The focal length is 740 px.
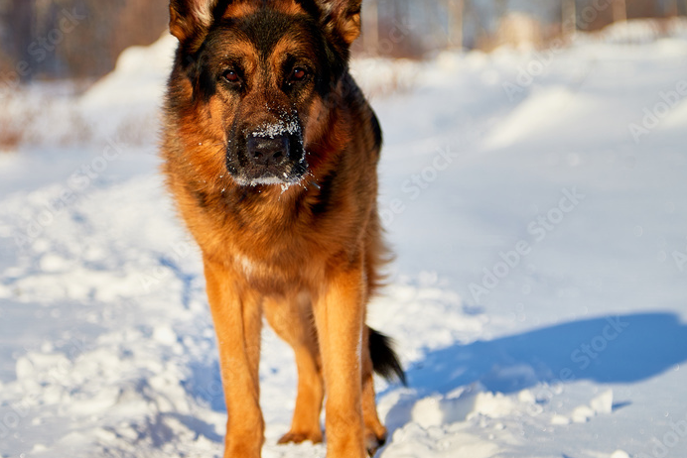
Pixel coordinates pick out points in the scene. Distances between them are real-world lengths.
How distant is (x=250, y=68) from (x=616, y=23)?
40990mm

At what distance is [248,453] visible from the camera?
9.77ft

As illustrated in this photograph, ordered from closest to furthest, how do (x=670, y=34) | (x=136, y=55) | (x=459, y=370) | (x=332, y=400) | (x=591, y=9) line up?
1. (x=332, y=400)
2. (x=459, y=370)
3. (x=136, y=55)
4. (x=670, y=34)
5. (x=591, y=9)

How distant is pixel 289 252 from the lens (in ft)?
10.0

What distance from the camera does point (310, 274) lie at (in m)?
3.13

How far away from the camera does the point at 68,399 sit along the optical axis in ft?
11.8

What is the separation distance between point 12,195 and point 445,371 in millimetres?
6733

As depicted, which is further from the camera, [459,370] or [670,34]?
[670,34]

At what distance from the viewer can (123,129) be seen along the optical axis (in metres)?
14.6

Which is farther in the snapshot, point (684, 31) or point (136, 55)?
point (684, 31)

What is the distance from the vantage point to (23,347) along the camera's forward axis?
4.29m

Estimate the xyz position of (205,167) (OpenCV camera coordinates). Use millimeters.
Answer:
(-601, -269, 3154)

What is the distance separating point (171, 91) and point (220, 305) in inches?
41.3

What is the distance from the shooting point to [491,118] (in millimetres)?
14607

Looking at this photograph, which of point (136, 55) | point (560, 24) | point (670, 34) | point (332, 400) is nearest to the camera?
point (332, 400)

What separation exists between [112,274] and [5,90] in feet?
33.8

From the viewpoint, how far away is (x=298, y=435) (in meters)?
3.63

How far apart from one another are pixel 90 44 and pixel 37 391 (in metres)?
27.7

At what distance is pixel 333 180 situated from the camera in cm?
312

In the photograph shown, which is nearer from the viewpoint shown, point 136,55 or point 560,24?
point 136,55

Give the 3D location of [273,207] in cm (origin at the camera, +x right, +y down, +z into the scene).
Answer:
(-29, -9, 305)

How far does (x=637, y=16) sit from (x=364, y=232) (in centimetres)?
5519

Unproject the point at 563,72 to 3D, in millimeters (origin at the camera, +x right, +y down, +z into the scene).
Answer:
(5239, -3743, 18093)
